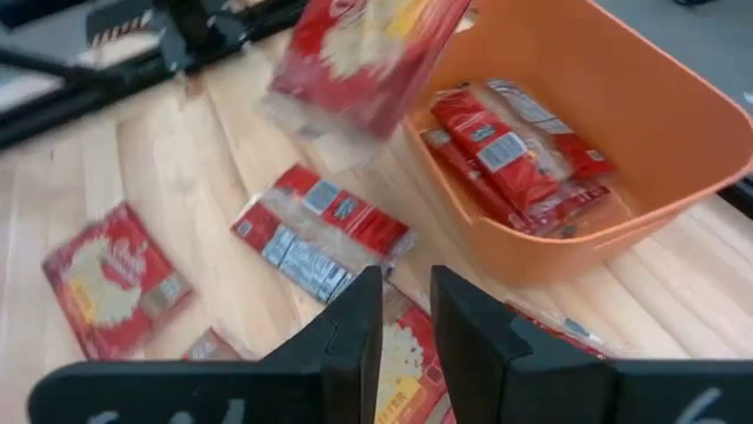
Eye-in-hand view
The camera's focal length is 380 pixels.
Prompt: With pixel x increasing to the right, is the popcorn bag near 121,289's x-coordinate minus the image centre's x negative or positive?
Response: Negative

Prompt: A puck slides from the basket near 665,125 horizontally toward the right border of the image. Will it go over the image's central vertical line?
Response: No

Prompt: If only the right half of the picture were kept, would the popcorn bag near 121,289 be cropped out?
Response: Yes

